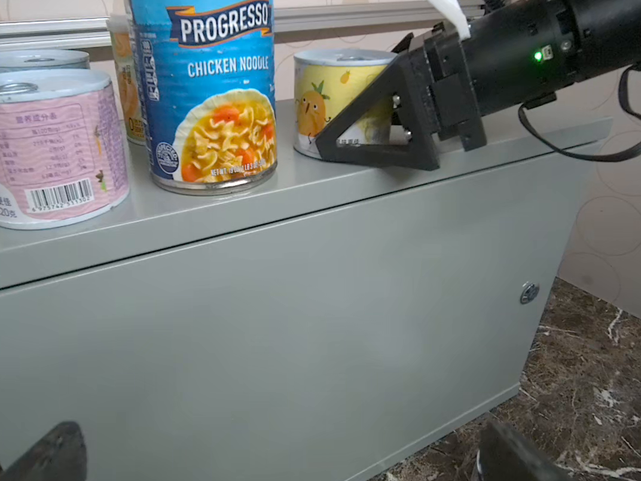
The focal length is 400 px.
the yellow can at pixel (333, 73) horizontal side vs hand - Right
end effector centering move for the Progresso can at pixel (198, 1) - Left by 38 mm and up by 87 mm
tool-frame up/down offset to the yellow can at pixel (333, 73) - Up by 47 mm
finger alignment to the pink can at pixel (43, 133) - Left by 110 mm and up by 36 mm
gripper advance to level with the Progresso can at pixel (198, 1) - 155 mm
